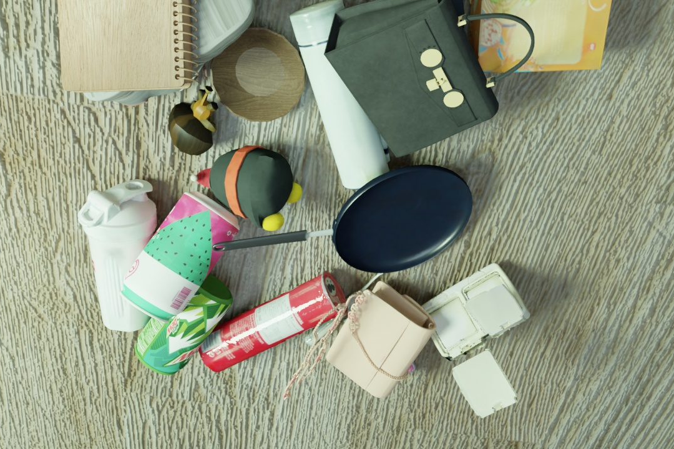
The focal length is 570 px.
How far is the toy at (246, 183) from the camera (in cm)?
75.6
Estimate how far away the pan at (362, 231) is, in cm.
76.5
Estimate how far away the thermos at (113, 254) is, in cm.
80.6
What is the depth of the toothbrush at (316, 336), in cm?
89.1
